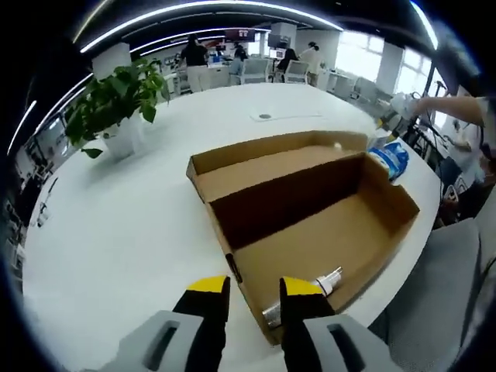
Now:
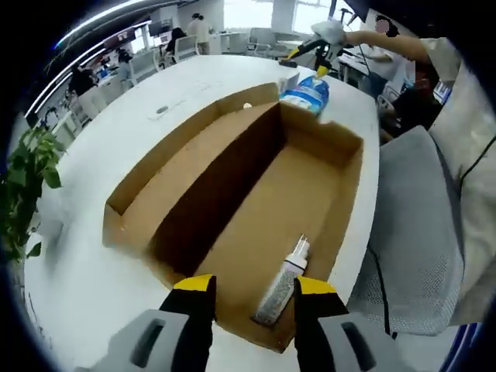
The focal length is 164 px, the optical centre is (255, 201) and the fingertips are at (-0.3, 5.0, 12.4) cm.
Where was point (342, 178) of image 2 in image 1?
[390, 239]
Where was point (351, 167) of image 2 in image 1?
[401, 231]
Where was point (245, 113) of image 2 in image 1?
[334, 150]
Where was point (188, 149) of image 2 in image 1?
[277, 156]
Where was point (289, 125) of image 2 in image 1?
[365, 176]
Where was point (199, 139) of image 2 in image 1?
[290, 153]
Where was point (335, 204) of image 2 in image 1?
[375, 257]
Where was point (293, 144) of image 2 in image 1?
[361, 195]
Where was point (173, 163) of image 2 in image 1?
[260, 159]
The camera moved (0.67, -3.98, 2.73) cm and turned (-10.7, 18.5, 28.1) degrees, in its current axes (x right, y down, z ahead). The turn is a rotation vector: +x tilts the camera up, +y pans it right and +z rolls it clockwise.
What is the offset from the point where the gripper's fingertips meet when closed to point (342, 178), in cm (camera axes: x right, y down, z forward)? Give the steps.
Match in image 1: (390, 239)
Lens distortion: too large to triangulate
Depth by eye: about 24.8 cm
Right of the camera: about 14.9 cm
Down from the camera: about -4.0 cm
From the fingertips = (right, down, depth) - fingertips = (14.9, -4.0, 24.8) - (-0.3, 5.0, 12.4) = (15.2, -9.0, 12.4) cm
Between the fingers? no
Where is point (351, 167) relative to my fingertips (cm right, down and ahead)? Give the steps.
Match in image 1: (401, 231)
Lens distortion: too large to triangulate
Depth by eye: about 22.2 cm
Right of the camera: about 15.2 cm
Down from the camera: about -5.4 cm
From the fingertips = (right, down, depth) - fingertips = (15.2, -5.4, 22.2) - (-0.3, 5.0, 12.4) = (15.5, -10.4, 9.8) cm
Between the fingers? no
